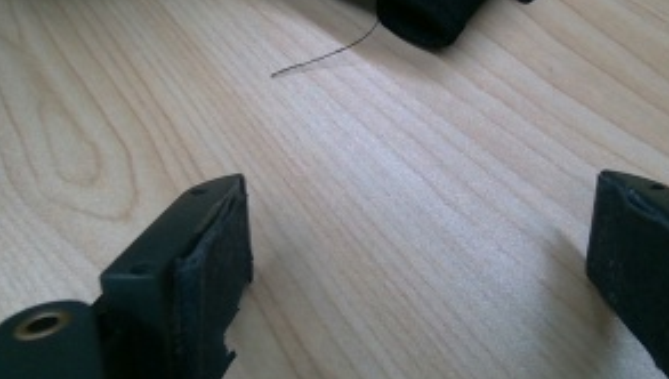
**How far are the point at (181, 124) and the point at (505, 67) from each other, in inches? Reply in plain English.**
Straight-line distance, the point at (181, 124) to the point at (505, 67): 3.3 inches.

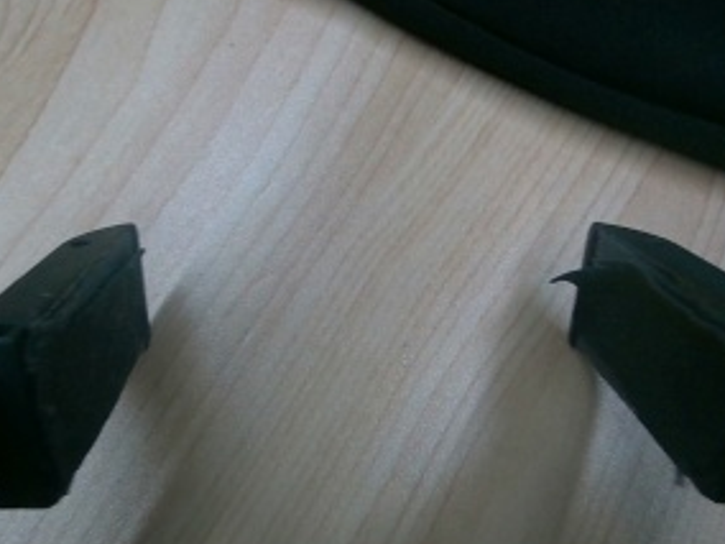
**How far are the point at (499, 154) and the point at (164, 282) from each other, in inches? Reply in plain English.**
Straight-line distance, the point at (499, 154) to the point at (164, 282): 2.9 inches.

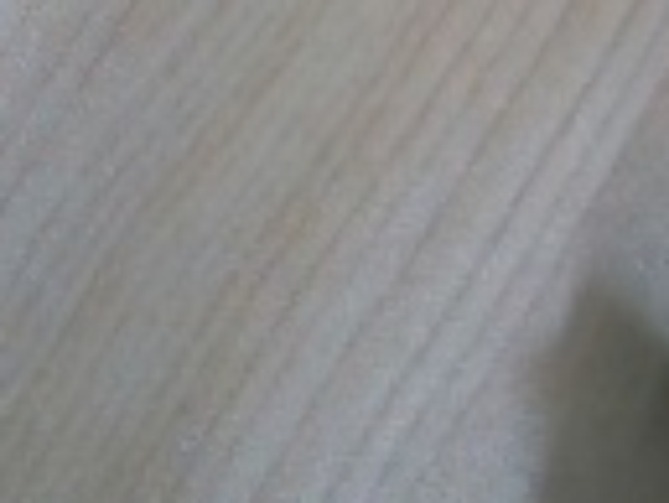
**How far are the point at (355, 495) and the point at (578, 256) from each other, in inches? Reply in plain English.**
Straight-line distance, the point at (355, 495) to the point at (578, 256): 1.2 inches.

